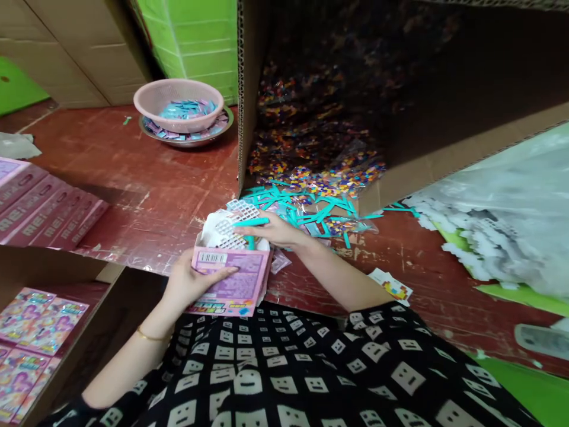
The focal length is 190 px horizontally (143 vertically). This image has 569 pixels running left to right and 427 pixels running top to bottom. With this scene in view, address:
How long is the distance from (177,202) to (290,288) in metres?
0.421

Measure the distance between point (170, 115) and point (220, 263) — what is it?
638mm

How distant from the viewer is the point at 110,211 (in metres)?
0.427

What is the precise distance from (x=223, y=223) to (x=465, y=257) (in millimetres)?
596

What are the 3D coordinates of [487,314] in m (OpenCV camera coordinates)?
(0.434, 0.295, 0.518)

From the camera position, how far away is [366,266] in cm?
51.3

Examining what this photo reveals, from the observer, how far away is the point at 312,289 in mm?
453

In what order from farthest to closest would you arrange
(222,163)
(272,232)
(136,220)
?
(222,163)
(136,220)
(272,232)

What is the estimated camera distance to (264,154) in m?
0.560

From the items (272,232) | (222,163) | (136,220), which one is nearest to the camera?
(272,232)

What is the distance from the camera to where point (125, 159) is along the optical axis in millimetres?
514

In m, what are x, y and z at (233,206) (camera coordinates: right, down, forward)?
(-0.085, -0.016, 0.289)

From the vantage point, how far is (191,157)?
0.568 meters

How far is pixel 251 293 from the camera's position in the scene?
337mm

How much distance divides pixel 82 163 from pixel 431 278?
1.090m

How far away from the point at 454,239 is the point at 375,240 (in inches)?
7.59

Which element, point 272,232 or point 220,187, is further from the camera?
point 220,187

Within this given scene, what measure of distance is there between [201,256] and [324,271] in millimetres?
206

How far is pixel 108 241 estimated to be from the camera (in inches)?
15.42

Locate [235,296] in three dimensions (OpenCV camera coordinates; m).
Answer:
(-0.091, 0.199, 0.327)

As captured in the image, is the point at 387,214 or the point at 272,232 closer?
the point at 272,232

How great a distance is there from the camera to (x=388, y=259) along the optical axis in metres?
0.537
